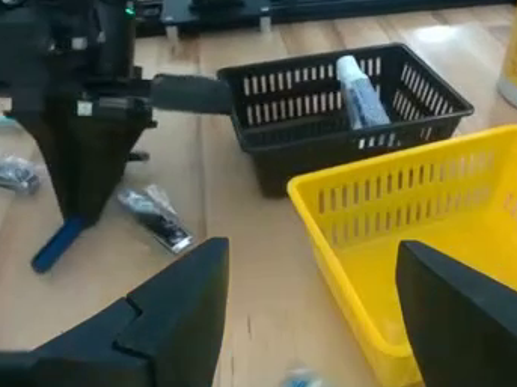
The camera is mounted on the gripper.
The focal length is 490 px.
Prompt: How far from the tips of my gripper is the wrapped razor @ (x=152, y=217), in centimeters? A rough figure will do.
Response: approx 23cm

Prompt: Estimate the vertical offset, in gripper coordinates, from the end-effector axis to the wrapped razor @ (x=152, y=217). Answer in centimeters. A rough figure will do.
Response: 8cm down

